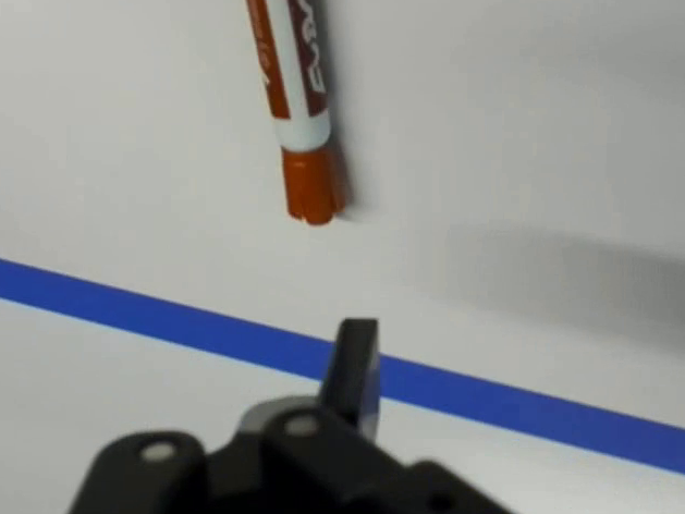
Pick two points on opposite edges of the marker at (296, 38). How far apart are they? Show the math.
Actual size ~ 1.7 cm
Endpoints: (257, 46), (318, 34)
Apparent size = sqrt((318 - 257)**2 + (46 - 34)**2) = 62 px
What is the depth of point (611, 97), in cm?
21.5
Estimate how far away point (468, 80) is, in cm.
22.3
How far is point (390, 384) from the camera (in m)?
0.303
